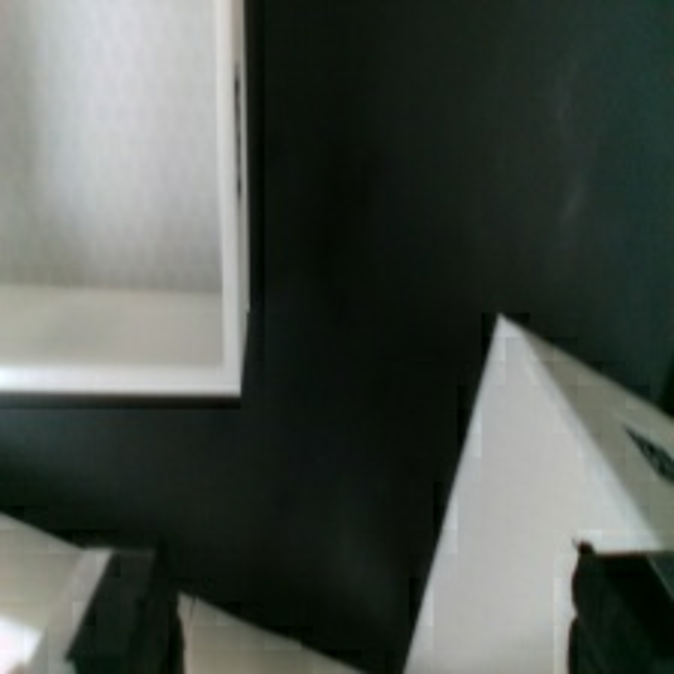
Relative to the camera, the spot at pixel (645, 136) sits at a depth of 19.7 cm.
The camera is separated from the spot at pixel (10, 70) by 16.2 cm.
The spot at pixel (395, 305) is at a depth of 19.8 cm.
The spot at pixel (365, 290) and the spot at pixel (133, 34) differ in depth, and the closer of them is the spot at pixel (133, 34).
